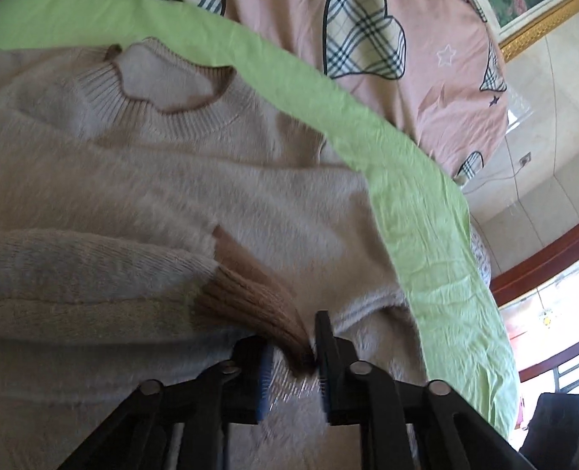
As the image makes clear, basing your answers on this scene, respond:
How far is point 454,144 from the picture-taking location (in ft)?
1.80

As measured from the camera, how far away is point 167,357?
0.331ft

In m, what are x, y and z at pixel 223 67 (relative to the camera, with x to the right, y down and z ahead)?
(-0.061, -0.156, 0.201)

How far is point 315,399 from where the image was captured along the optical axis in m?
0.15

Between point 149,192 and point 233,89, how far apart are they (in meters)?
0.13

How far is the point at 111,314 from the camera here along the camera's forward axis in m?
0.08

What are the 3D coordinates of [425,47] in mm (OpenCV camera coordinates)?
(238, -341, 330)

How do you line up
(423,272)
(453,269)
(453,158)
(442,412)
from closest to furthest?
(442,412) < (423,272) < (453,269) < (453,158)

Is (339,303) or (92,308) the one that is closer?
(92,308)

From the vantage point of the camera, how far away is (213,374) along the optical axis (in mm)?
71

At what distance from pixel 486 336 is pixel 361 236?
402 mm

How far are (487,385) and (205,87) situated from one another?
57.2 centimetres

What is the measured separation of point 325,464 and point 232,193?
197 mm

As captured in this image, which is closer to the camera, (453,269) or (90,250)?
(90,250)

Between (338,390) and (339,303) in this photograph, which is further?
(339,303)

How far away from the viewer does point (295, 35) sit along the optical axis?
11.43 inches

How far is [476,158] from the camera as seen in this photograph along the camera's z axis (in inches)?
23.30

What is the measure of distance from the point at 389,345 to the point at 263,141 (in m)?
0.21

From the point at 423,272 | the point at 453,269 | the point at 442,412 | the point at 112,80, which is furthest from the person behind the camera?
the point at 453,269

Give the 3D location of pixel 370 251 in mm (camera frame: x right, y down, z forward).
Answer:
(77, 15, 242)

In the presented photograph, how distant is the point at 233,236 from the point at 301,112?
0.21 metres

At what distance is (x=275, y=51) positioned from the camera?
28.4 centimetres

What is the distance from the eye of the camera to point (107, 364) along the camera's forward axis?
8.2 cm
